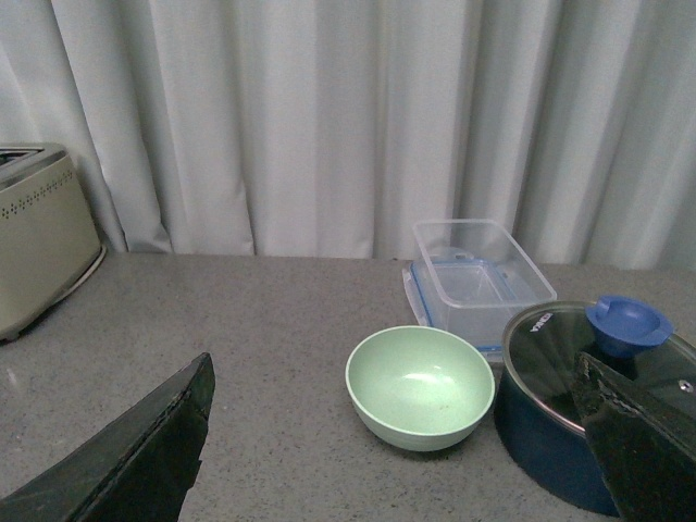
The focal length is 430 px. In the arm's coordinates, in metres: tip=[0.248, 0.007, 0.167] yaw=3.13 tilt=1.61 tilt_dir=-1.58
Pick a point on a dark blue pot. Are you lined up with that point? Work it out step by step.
Dark blue pot: at (544, 446)
Where the gripper would land if lowered straight down: below the image
Offset right in the image ≈ 0.138 m
Offset up in the image ≈ 0.155 m
Image right, in the arm's axes = (cos(yaw), sin(yaw)) = (cos(3.13), sin(3.13)) = (-1.000, 0.012)
Image up, in the arm's axes = (-sin(yaw), cos(yaw)) = (-0.012, -1.000)
Move = offset right * image right + offset up * image up = 0.138 * (-1.000, 0.012) + 0.155 * (-0.012, -1.000) = (-0.140, -0.153) m
Goal = tip + move = (0.248, 0.007) + (-0.140, -0.153) = (0.108, -0.146) m
Length of the move = sqrt((-0.140)^2 + (-0.153)^2) = 0.207 m
Lined up (within 0.02 m)? 0.207 >= 0.02, so no
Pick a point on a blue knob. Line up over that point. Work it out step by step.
Blue knob: at (630, 324)
Where the gripper would land if lowered straight down: below the image
Offset right in the image ≈ 0.205 m
Offset up in the image ≈ 0.196 m
Image right, in the arm's axes = (cos(yaw), sin(yaw)) = (cos(3.13), sin(3.13)) = (-1.000, 0.012)
Image up, in the arm's axes = (-sin(yaw), cos(yaw)) = (-0.012, -1.000)
Move = offset right * image right + offset up * image up = 0.205 * (-1.000, 0.012) + 0.196 * (-0.012, -1.000) = (-0.207, -0.194) m
Goal = tip + move = (0.248, 0.007) + (-0.207, -0.194) = (0.041, -0.187) m
Length of the move = sqrt((-0.207)^2 + (-0.194)^2) = 0.284 m
Already lined up (within 0.02 m)? 0.284 >= 0.02, so no
